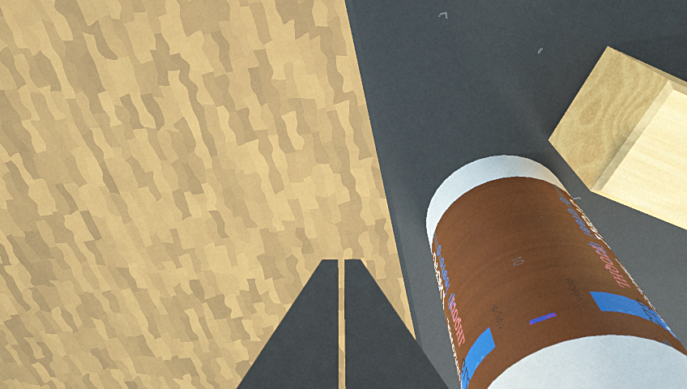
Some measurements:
Q: Tell me the distance from the viewpoint to the block near (x=629, y=136). I need it in centimetres.
A: 12.6 centimeters.
Q: I'm trying to tell which is farther from the camera, the spot at pixel (x=453, y=128) or the bottle near (x=539, y=288).
A: The spot at pixel (x=453, y=128).
Q: Depth estimate for the spot at pixel (x=177, y=279), please. I need it in centimetres.
A: 114.6 centimeters.
Q: Please estimate how far the spot at pixel (x=413, y=278) lies from the bottle near (x=539, y=288). I need it in centimetres.
A: 8.1 centimeters.
Q: Which of these two is further from the camera: the spot at pixel (x=70, y=288), the spot at pixel (x=120, y=23)?
A: The spot at pixel (x=70, y=288).
